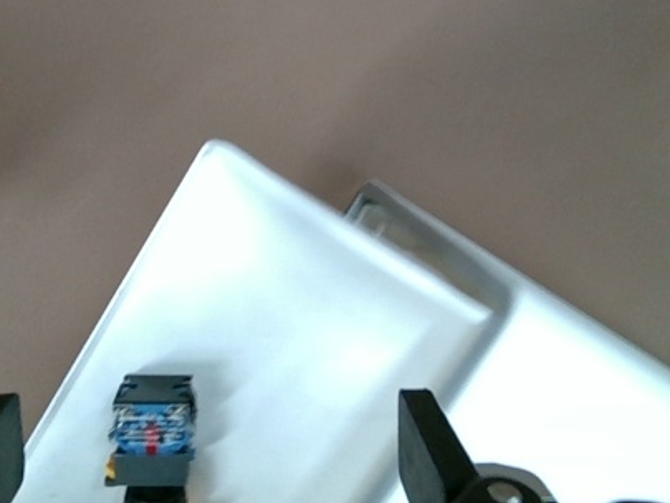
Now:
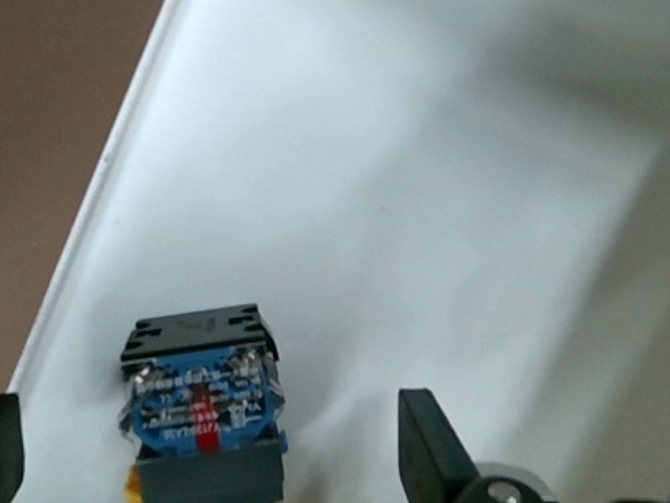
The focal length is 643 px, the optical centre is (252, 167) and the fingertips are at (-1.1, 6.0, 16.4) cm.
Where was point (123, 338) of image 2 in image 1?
[116, 385]
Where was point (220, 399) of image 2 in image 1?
[160, 430]
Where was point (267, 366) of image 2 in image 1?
[187, 416]
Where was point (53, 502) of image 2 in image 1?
[66, 465]
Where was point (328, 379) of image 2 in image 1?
[223, 423]
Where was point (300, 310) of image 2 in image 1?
[214, 384]
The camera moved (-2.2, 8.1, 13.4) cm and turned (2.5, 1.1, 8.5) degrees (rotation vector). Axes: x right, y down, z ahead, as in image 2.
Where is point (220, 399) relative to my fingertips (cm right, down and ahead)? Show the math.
Match in image 1: (160, 430)
Lens distortion: small
Without the rotation = (160, 430) rotated by (-2.5, -1.1, -8.5) degrees = (188, 476)
Shift in y = 476 − 399 = 77 px
Pixels from centre = 476 − 167 = 309 px
Depth = (focal length × move down − pixels from centre × move ahead) / shift = (643 × 8.1 − 309 × 13.4) / 77 = (5208.3 − 4140.6) / 77 = 1067.7 / 77 = 13.9 cm
Right of the camera = (x − centre x) × depth / focal length = (220 − 252) × 13.9 / 643 = -0.7 cm
Down from the camera = (y − centre y) × depth / focal length = (399 − 167) × 13.9 / 643 = 5.0 cm
From the fingertips = (right, down, depth) − fingertips = (-0.7, 5.0, 13.9) − (-1.1, 6.0, 16.4) = (0.4, -1.0, -2.5) cm
Between the fingers? maybe
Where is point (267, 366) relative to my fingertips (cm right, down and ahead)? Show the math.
Match in image 1: (187, 416)
Lens distortion: small
Without the rotation = (187, 416) rotated by (-2.5, -1.1, -8.5) degrees = (214, 457)
Shift in y = 457 − 366 = 91 px
Pixels from centre = 457 − 167 = 290 px
Depth = (focal length × move down − pixels from centre × move ahead) / shift = (643 × 8.1 − 290 × 13.4) / 91 = (5208.3 − 3886) / 91 = 1322.3 / 91 = 14.5 cm
Right of the camera = (x − centre x) × depth / focal length = (267 − 252) × 14.5 / 643 = 0.3 cm
Down from the camera = (y − centre y) × depth / focal length = (366 − 167) × 14.5 / 643 = 4.5 cm
From the fingertips = (right, down, depth) − fingertips = (0.3, 4.5, 14.5) − (-1.1, 6.0, 16.4) = (1.4, -1.5, -1.9) cm
Between the fingers? maybe
